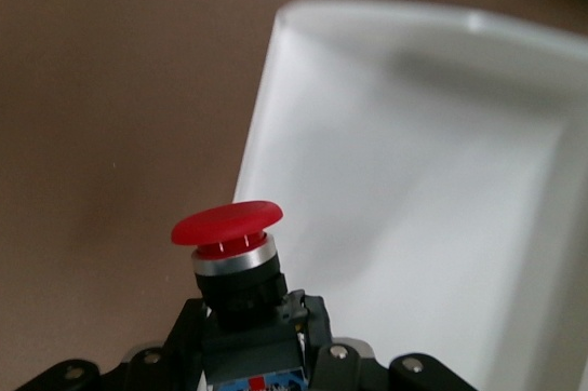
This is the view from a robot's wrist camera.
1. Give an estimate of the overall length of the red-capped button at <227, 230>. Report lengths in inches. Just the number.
1.4
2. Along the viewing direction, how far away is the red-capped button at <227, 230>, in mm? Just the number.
134
